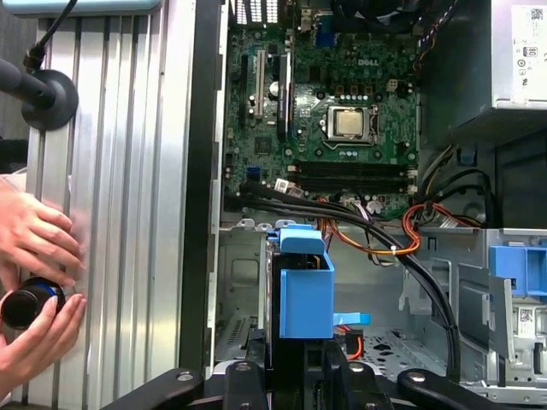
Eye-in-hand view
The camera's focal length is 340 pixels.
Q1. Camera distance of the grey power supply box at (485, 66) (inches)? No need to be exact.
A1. 12 inches

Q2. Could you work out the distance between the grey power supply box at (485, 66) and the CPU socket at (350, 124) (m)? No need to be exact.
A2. 0.16 metres

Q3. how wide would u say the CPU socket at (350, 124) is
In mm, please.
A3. 45 millimetres

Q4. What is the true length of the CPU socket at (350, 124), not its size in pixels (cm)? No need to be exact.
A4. 6 centimetres

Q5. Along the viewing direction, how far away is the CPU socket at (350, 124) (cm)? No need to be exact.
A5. 43 centimetres

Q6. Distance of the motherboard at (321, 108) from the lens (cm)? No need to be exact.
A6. 43 centimetres

